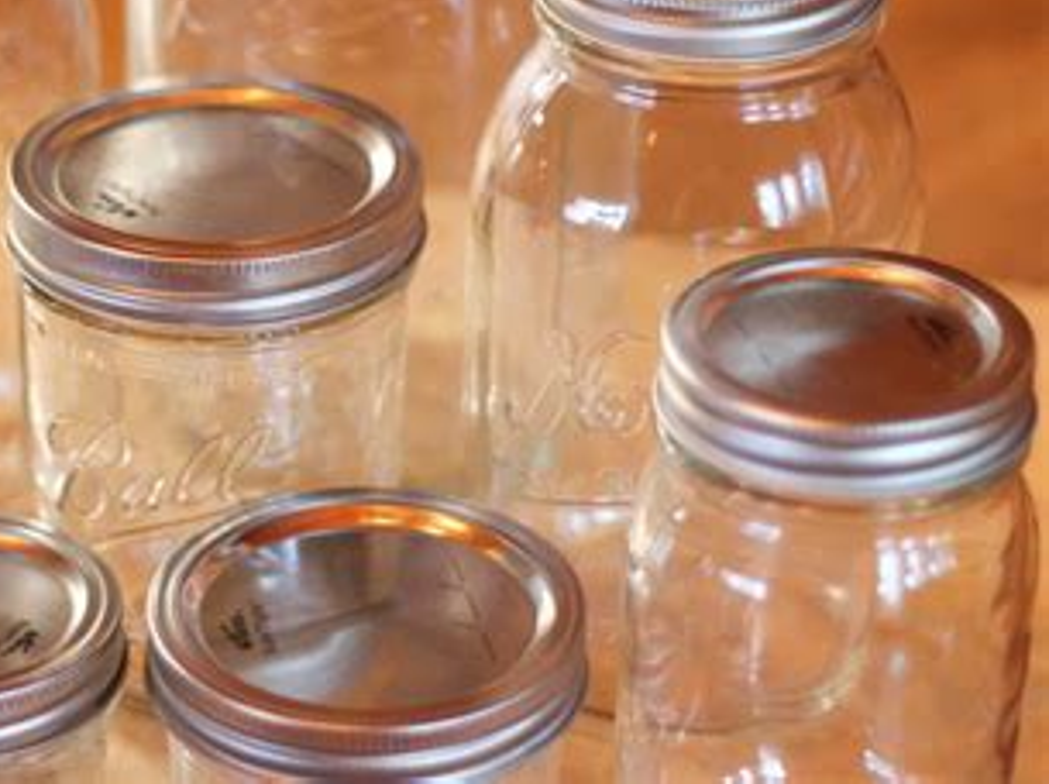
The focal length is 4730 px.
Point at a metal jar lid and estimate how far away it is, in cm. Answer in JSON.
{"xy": [214, 204], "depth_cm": 102.0}
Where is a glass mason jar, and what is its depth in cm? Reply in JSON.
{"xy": [668, 166], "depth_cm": 101.8}
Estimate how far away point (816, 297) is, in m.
0.94
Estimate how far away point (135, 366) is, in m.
1.01
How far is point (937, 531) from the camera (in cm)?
92.5
